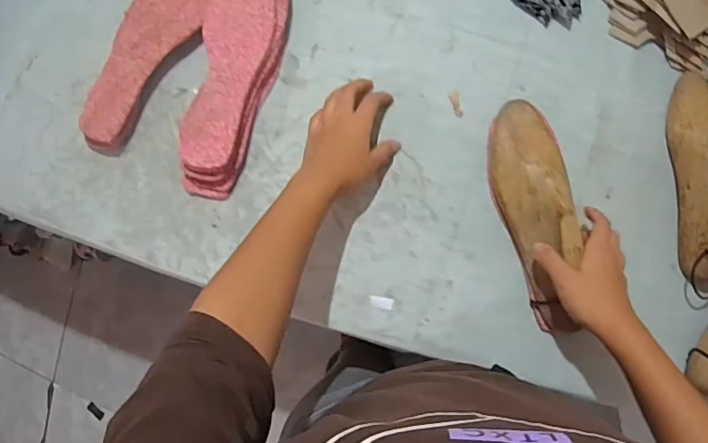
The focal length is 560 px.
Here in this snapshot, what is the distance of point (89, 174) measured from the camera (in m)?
0.612

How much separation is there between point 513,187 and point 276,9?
33.2 centimetres

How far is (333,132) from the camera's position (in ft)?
1.795

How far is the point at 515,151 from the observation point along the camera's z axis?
547 millimetres

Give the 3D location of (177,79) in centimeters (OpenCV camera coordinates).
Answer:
(-21.5, -17.0, 62.9)

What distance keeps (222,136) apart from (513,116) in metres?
0.304

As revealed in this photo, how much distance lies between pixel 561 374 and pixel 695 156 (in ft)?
0.911

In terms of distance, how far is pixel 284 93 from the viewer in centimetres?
61.1

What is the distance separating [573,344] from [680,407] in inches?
7.02

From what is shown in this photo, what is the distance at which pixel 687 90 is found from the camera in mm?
553

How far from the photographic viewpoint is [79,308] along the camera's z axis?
1.350 m

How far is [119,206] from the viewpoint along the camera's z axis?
599mm

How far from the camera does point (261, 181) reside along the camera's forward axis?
59.8cm

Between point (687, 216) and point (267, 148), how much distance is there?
0.466 metres

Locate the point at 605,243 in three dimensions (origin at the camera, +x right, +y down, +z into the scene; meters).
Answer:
(0.230, 0.018, 0.474)

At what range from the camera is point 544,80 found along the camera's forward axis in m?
0.590

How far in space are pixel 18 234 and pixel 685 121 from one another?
4.463ft

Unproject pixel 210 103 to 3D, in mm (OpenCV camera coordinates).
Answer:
(-156, -127, 576)
